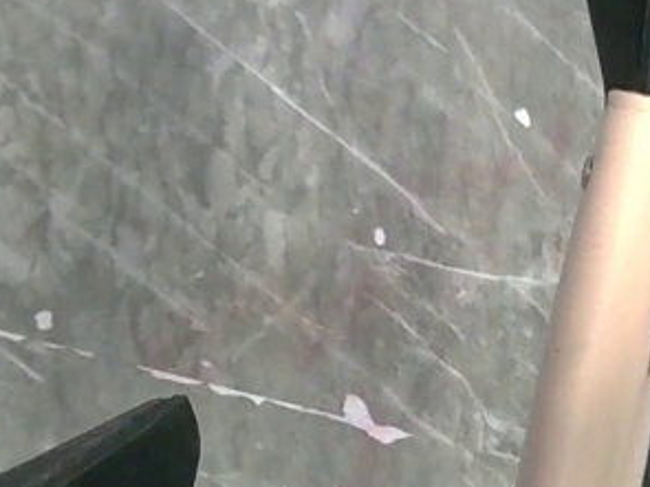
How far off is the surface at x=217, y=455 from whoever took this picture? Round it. 38 cm
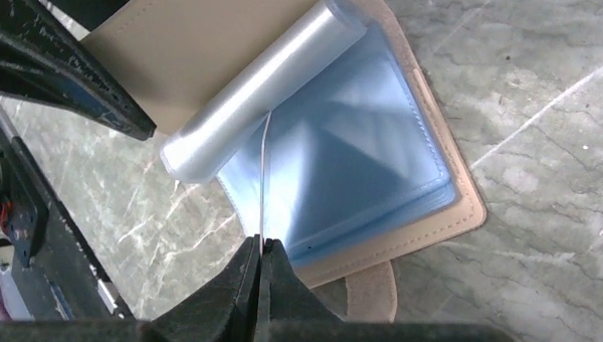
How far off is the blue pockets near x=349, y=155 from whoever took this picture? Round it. 17 cm
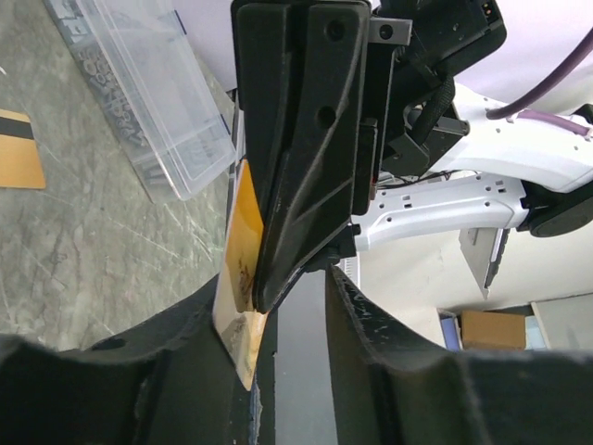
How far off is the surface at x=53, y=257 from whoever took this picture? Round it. 27 cm
